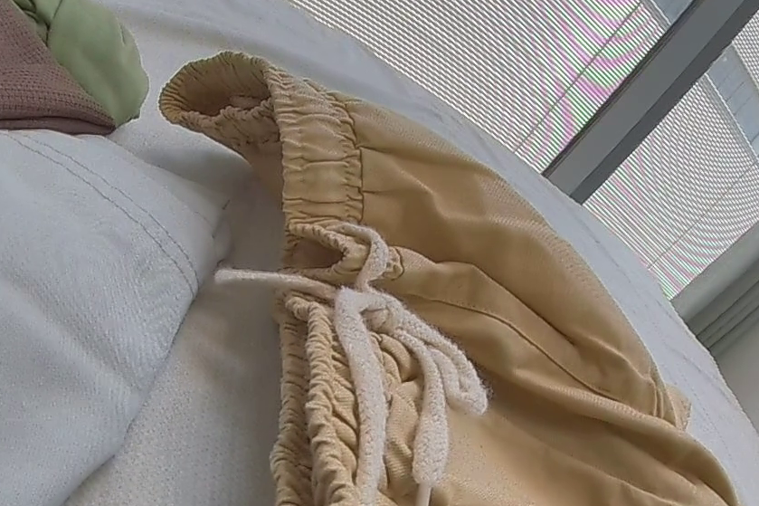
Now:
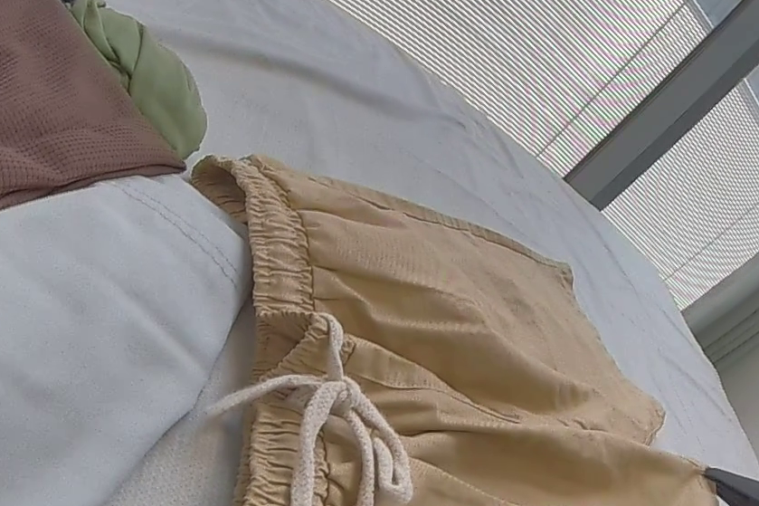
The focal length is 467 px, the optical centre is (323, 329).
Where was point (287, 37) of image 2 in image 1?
[243, 29]
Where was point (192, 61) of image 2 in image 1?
[138, 32]
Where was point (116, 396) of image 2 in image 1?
out of view
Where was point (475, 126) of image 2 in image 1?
[446, 126]
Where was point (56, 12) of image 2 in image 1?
out of view
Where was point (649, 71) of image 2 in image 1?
[614, 67]
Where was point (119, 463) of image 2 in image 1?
out of view
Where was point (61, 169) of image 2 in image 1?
out of view
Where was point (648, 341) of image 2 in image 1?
[647, 337]
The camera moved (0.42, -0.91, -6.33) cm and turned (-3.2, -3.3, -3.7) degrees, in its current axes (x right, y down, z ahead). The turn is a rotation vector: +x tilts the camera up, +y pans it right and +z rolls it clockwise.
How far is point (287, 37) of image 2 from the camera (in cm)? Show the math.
Match in image 1: (243, 29)
Lens distortion: too large to triangulate
Depth by eye: about 50.7 cm
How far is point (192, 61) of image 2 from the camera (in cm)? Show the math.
Match in image 1: (138, 32)
Lens distortion: too large to triangulate
Depth by eye: about 34.2 cm
